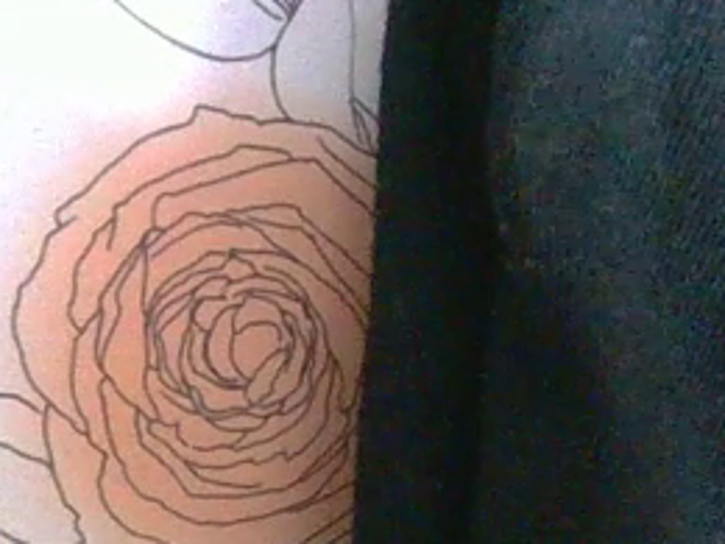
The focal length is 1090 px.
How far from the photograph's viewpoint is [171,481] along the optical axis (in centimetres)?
9.0

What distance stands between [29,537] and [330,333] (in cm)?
3.0

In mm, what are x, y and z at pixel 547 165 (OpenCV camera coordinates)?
(15, -9, 90)

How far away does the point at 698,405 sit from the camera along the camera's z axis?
0.319 ft

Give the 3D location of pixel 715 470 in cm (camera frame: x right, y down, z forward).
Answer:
(3.3, 1.8, 9.8)

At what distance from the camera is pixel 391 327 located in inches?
3.59

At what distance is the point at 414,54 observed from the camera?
94 millimetres

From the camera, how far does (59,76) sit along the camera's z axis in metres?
0.085

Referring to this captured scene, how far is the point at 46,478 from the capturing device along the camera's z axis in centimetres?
8.5

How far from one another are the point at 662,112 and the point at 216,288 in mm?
41

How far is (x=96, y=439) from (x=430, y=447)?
0.027 m

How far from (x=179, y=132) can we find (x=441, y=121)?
0.022 metres

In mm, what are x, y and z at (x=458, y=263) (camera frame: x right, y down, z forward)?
(8, -1, 92)

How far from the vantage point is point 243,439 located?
9.2 centimetres

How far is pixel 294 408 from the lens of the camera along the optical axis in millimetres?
94

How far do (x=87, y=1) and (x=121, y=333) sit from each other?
0.025 m

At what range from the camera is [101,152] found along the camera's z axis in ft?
0.285

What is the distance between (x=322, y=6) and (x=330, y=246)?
20mm
